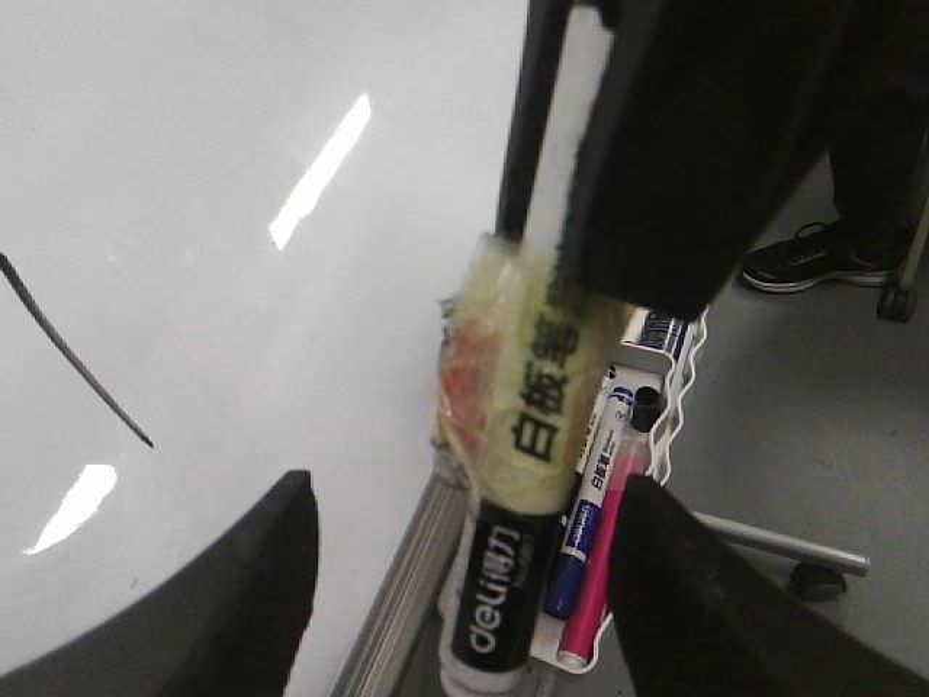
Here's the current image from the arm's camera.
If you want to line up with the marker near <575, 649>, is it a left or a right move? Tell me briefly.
Right for the marker near <575, 649>.
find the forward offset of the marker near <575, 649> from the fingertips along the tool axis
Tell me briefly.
Still 18.6 centimeters.
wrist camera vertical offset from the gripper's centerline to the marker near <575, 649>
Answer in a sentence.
You need 21.3 centimeters down.
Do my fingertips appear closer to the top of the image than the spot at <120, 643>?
Yes.
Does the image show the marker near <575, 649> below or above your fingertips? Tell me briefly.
The marker near <575, 649> appears below the fingertips in the image.
